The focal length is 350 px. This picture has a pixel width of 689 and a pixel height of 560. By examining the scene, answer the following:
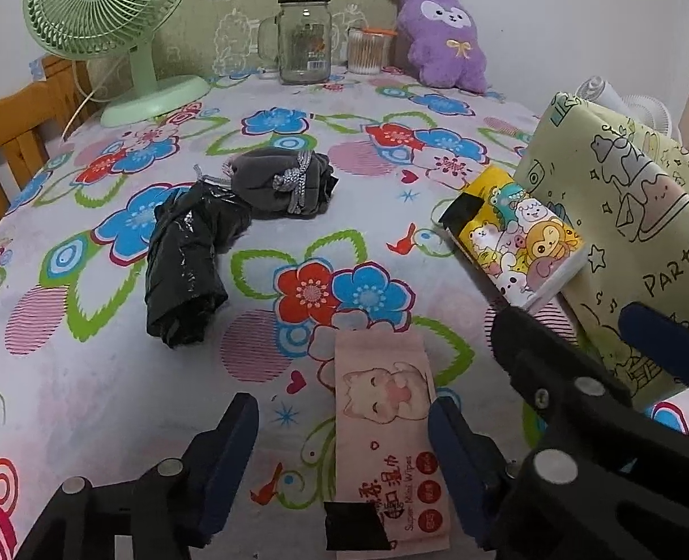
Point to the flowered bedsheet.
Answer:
[71, 368]

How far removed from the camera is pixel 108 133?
1.135 ft

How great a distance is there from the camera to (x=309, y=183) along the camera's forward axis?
19.1 centimetres

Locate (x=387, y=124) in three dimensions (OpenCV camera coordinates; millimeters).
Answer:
(43, -158, 327)

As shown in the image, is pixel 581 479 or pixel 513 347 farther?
pixel 513 347

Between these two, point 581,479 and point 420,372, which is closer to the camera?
point 581,479

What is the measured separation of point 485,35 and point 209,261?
706 mm

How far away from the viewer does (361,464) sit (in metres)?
0.106

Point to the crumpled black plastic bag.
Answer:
[184, 266]

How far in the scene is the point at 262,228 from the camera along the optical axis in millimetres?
204

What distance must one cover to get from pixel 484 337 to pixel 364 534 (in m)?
0.105

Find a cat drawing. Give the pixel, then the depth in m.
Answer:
(379,394), 0.124 m

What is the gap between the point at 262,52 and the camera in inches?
19.53

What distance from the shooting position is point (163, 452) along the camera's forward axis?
111 mm

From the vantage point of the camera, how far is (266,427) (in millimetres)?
123

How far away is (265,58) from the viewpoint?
0.505m

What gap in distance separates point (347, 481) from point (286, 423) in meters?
0.034

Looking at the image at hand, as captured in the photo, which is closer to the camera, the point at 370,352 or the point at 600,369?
the point at 600,369

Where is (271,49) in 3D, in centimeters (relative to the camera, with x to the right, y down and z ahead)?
(-12.2, -39.9, 49.5)

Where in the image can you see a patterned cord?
(281, 187)

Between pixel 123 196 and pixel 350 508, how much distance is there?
0.269m

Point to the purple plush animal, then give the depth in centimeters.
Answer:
(445, 39), 42.6 centimeters
